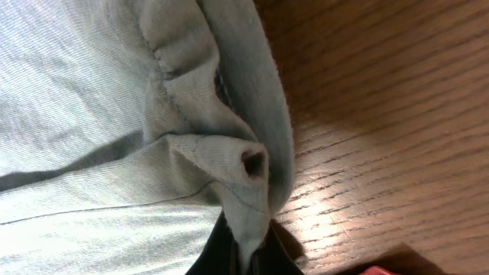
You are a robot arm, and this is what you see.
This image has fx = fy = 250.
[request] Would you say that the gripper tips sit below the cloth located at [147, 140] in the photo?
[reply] yes
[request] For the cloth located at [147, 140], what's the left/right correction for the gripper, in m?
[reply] 0.03 to the left
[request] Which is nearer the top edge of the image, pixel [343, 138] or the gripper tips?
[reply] pixel [343, 138]
